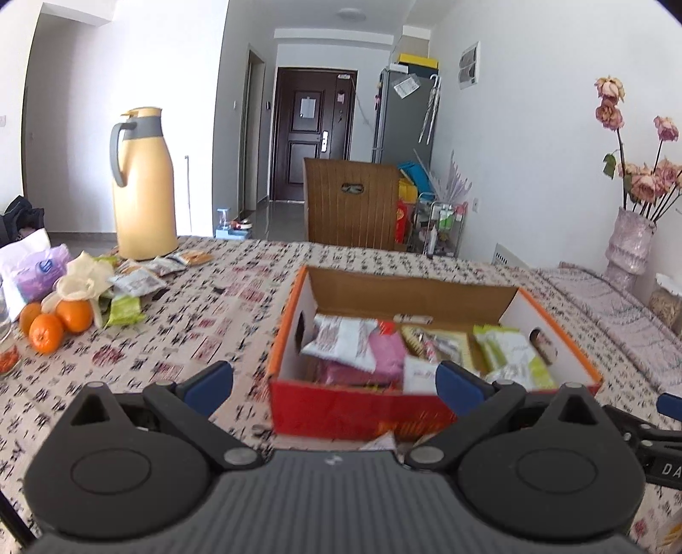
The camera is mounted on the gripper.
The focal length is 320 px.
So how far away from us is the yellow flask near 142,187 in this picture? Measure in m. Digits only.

0.509

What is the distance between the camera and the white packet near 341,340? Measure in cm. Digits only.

26.5

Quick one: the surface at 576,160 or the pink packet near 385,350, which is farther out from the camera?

surface at 576,160

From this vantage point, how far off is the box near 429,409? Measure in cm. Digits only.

22.5

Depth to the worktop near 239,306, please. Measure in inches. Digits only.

17.5

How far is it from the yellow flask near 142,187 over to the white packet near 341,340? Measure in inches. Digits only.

19.8

